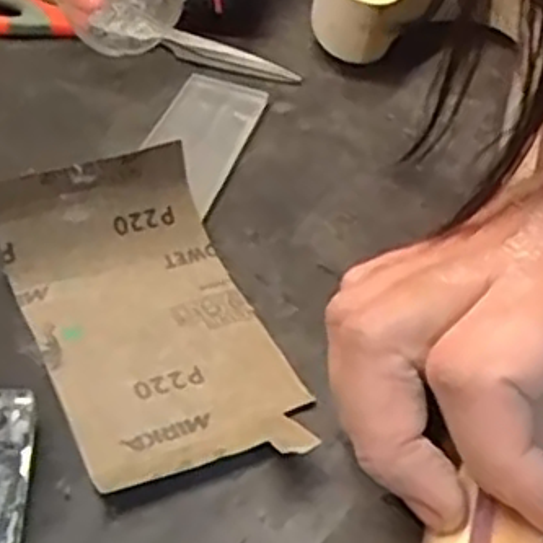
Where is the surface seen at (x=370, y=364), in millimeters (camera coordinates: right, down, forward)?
(26, 24, 241)

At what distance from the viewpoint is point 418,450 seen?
0.241 m

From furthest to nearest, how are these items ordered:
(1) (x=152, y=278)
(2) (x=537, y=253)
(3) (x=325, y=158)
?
(3) (x=325, y=158) → (1) (x=152, y=278) → (2) (x=537, y=253)

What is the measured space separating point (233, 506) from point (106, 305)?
0.280ft

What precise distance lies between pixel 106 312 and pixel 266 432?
0.072 meters

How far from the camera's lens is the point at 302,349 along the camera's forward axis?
1.014 ft

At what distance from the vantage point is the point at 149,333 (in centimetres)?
30.3

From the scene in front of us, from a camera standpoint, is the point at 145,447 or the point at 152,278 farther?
the point at 152,278

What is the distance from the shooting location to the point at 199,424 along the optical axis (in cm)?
28.0

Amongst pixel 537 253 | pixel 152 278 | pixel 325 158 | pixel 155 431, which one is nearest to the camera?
pixel 537 253

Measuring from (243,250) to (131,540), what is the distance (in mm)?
123

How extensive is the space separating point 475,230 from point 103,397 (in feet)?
0.413

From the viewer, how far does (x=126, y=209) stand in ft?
1.064

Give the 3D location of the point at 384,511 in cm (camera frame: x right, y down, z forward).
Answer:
(3.2, 6.9, 26.8)

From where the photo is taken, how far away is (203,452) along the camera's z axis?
10.61 inches

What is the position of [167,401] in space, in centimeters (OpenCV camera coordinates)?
(-3.2, 4.0, 28.5)

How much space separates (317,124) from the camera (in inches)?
16.08

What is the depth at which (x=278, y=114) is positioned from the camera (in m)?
0.410

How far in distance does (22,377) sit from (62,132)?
12.9 centimetres

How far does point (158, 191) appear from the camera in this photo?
0.327 metres

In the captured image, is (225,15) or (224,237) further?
(225,15)

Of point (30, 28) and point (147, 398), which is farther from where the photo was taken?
point (30, 28)

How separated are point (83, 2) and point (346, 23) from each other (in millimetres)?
124
